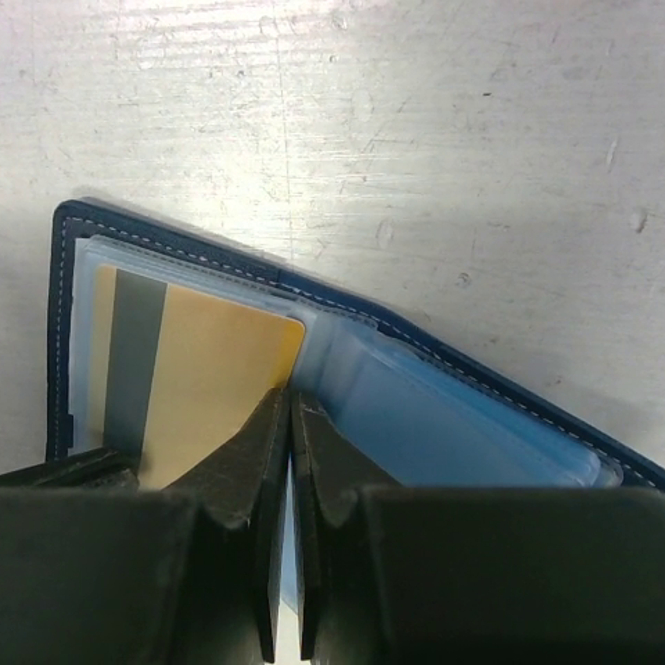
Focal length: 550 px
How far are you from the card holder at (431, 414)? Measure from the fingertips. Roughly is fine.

About 4 centimeters straight-line.

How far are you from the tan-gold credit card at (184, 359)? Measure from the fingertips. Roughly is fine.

About 3 centimeters straight-line.

